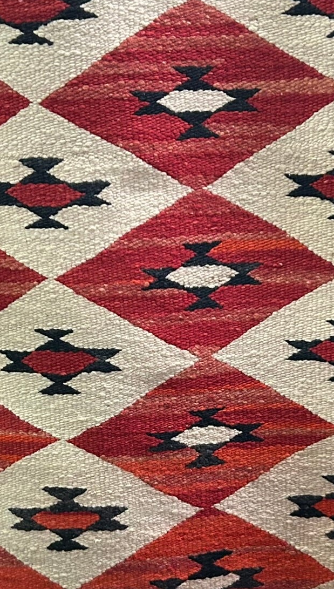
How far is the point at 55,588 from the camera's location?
1089 millimetres

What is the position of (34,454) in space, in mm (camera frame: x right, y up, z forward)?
(-174, -211, 1060)

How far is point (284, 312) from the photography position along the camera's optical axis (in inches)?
41.0

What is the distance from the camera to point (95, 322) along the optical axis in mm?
1027

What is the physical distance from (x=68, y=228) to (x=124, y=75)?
19 centimetres

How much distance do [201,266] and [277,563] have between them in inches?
16.9

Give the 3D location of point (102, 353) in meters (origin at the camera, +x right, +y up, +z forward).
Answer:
(-0.08, -0.08, 1.04)

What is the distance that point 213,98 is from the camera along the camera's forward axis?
3.26 ft

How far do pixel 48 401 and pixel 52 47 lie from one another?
435 mm

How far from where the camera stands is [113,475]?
107cm

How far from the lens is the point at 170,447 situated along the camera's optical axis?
1.07m

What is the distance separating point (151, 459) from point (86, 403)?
12cm

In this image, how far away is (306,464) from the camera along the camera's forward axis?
108cm

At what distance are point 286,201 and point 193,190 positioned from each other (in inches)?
4.6

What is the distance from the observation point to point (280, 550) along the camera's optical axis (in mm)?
1105

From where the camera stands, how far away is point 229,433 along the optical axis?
1.07 meters

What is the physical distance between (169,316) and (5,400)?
24 cm

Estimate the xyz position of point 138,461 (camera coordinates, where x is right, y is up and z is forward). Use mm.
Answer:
(-38, -221, 1066)
